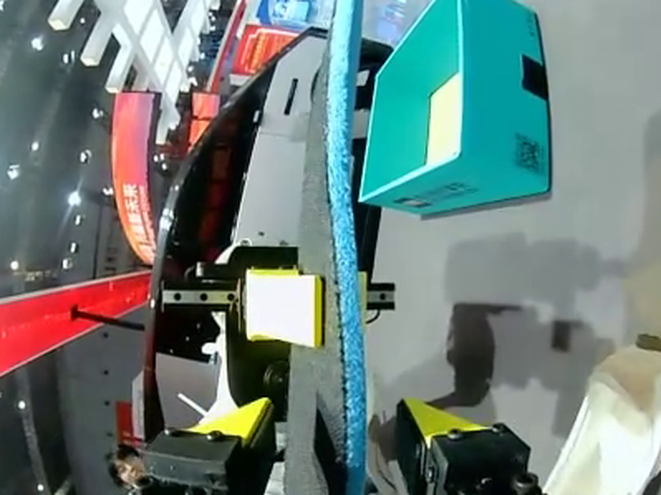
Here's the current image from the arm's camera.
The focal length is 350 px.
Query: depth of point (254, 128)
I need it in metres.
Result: 2.560
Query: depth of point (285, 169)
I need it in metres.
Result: 2.600
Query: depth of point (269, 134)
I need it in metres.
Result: 2.574
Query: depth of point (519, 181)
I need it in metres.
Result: 0.367
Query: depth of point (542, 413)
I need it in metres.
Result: 0.306
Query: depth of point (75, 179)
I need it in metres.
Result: 5.501
